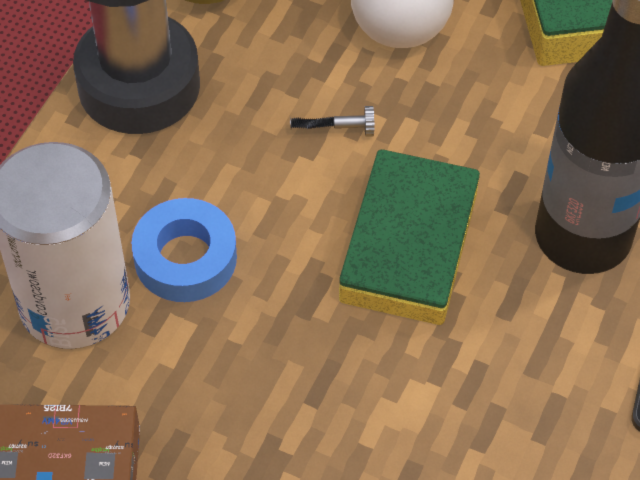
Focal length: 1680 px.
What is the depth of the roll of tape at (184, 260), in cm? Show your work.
True size ≈ 6.5 cm
Opposite edges: (184, 198), (184, 301)
Size in the image = 301 - 198 = 103 px
Distance = focal length · true size / size in the image = 1680 · 6.5 / 103 = 106.0 cm
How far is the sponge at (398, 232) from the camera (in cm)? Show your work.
True size ≈ 6.5 cm
Opposite edges: (356, 222), (462, 249)
Size in the image = √((462 - 356)² + (249 - 222)²) = 109 px
Distance = focal length · true size / size in the image = 1680 · 6.5 / 109 = 100.2 cm
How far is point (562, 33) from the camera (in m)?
1.068
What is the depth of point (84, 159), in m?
0.905
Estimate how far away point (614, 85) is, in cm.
87.6
